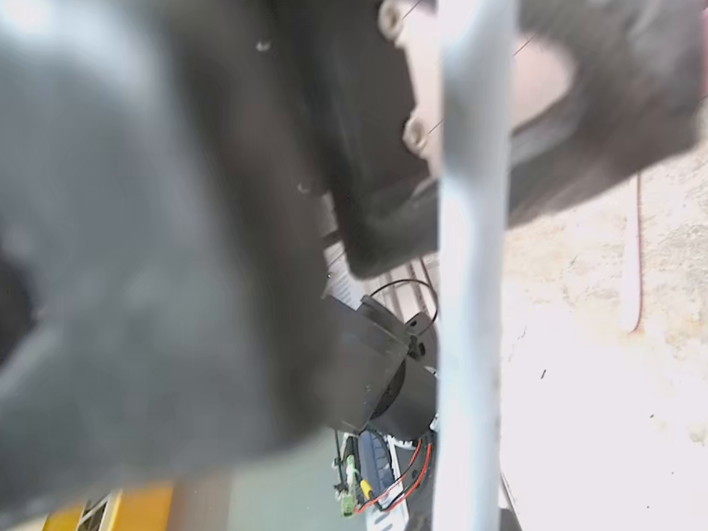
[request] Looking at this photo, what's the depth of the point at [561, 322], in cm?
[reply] 41.5 centimeters
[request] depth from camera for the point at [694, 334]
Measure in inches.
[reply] 12.8 inches
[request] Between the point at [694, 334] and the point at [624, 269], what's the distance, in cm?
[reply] 8.3 centimeters
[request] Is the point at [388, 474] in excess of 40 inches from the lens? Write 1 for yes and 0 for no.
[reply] 0
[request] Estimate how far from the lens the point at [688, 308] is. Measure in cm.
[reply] 33.8 centimeters
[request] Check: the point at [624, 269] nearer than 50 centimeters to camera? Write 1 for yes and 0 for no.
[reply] 1
